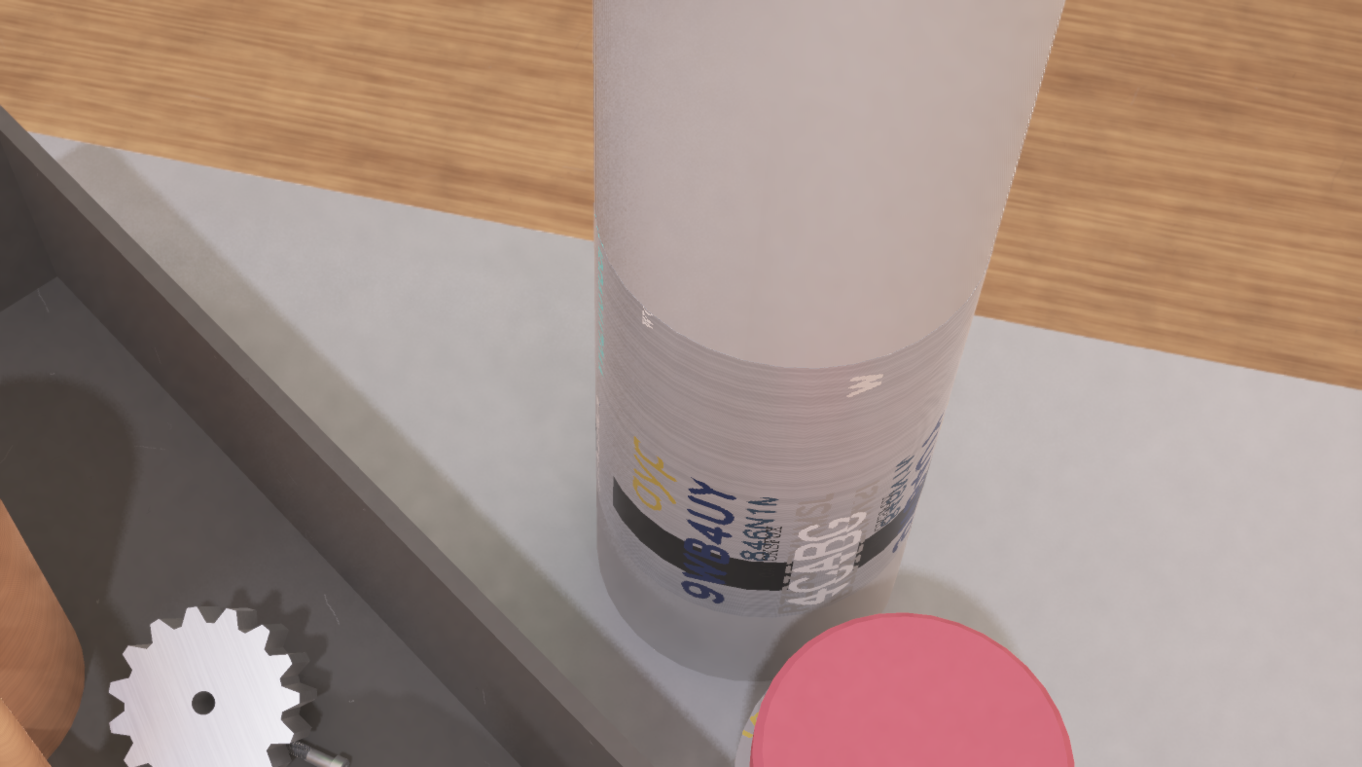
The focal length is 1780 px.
1. Which one is more distant from the lens: the bolt at x=315, y=755 or pixel x=1010, y=184?
It's the bolt at x=315, y=755.
2. For pixel x=145, y=455 and the gear at x=203, y=672, how much farther from the camera is the first?
7.3cm behind.
3. Depth difference? pixel x=452, y=82 vs. pixel x=549, y=632.
Looks like 126.2cm.
4. Who is nearer to the camera, pixel x=684, y=407 or pixel x=6, y=301?
Pixel x=684, y=407 is nearer the lens.
5. Can you tell how far pixel x=293, y=746 is from the camera?
It's about 47.2cm away.
6. Pixel x=145, y=455 is how far from the gear at x=203, y=672?
Approximately 9.7cm.
